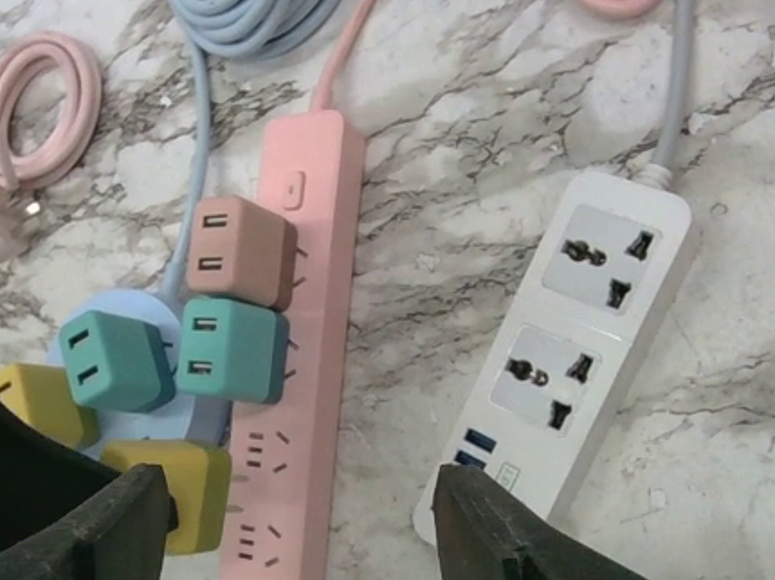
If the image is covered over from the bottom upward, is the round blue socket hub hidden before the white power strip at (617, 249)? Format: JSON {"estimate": "yes"}
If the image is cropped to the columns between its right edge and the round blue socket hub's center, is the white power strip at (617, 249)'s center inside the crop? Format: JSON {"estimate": "yes"}
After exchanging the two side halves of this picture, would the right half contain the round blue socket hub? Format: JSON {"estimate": "yes"}
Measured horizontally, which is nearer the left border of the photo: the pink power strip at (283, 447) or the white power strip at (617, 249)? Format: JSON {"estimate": "the pink power strip"}
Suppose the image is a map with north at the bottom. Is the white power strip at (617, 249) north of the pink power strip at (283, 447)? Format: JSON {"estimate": "no"}
